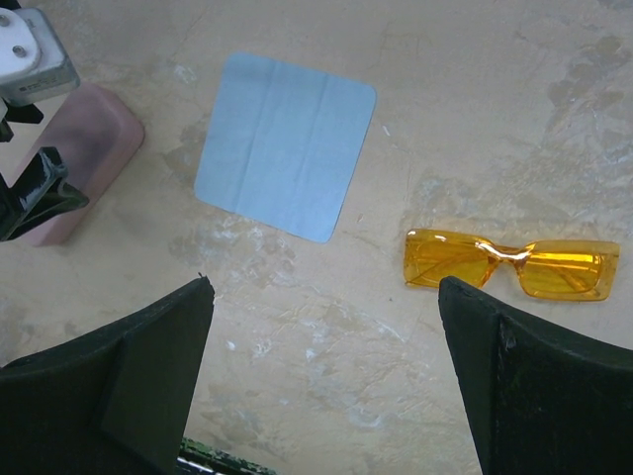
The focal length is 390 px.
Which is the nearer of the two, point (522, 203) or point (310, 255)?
point (522, 203)

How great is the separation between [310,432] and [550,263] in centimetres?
24.8

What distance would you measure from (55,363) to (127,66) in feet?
1.21

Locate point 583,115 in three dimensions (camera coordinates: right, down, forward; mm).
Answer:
(191, -93, 281)

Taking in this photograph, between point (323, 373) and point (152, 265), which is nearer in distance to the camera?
point (323, 373)

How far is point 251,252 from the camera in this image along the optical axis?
0.35 metres

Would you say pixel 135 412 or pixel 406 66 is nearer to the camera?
pixel 135 412

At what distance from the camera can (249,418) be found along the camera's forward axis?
36.6 cm

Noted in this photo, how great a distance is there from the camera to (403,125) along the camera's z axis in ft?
1.02

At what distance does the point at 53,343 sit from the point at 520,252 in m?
0.47

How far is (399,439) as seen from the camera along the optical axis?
334 millimetres

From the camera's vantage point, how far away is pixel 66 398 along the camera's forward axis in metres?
0.07

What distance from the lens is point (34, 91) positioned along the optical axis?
0.23m

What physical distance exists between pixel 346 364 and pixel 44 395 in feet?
0.97

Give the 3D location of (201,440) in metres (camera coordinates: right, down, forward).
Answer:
(-0.120, 0.196, 0.381)

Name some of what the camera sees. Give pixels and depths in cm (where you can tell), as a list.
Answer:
- sunglasses [568,271]: 27.3 cm
- pink oblong glasses case [84,148]
- light blue square cloth [285,144]: 33.5 cm

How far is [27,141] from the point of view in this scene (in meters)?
0.40

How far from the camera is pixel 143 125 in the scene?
366 mm
